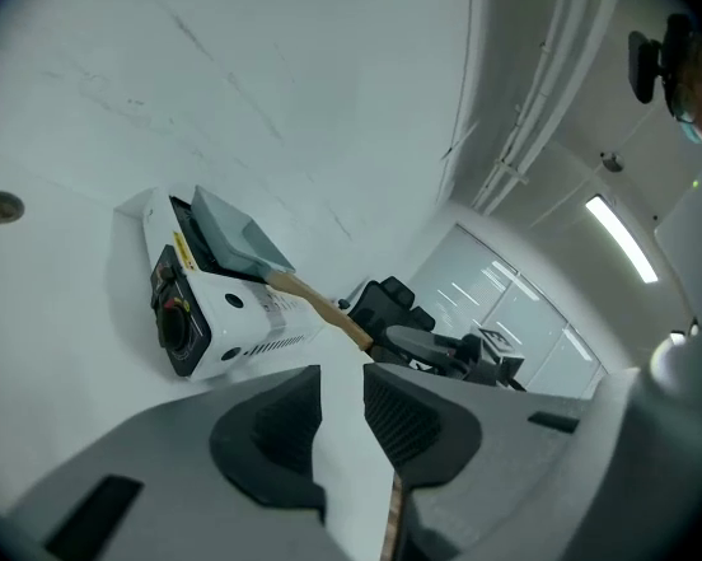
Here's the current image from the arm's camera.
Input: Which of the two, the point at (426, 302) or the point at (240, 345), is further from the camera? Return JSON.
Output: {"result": "point at (426, 302)"}
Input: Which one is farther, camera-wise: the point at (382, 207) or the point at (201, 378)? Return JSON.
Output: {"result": "point at (382, 207)"}
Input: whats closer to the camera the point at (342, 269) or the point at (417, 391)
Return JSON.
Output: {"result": "point at (417, 391)"}
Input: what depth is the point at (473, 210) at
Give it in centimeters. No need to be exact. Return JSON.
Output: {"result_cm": 242}
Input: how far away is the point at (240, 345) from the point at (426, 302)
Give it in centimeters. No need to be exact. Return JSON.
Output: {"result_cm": 266}
